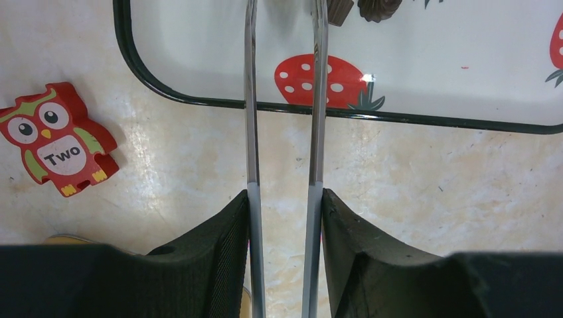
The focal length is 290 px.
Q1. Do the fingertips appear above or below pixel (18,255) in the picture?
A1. Above

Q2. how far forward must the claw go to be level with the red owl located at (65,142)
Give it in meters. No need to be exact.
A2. 0.05 meters

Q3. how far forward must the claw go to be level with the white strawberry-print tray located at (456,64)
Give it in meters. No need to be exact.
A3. 0.11 meters

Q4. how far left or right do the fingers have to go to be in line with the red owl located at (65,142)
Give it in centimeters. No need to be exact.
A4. Left: 15 centimeters

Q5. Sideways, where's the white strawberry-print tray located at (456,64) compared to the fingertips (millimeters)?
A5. Right: 127 millimeters

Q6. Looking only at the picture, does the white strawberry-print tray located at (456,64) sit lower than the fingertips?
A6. No

